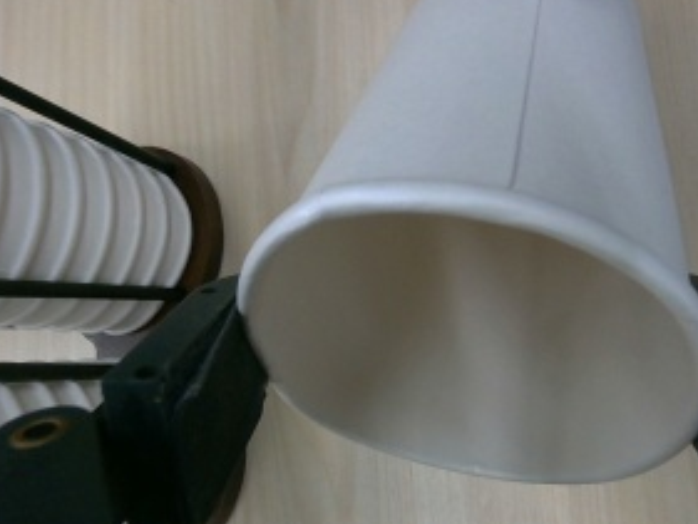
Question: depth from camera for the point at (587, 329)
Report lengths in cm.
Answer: 9.1 centimetres

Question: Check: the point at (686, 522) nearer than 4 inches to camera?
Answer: no

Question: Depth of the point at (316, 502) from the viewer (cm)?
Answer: 23.0 centimetres

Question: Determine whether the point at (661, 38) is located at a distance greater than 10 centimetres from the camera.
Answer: yes

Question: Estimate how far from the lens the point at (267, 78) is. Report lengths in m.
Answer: 0.278 metres

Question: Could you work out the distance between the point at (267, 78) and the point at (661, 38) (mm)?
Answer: 181 millimetres

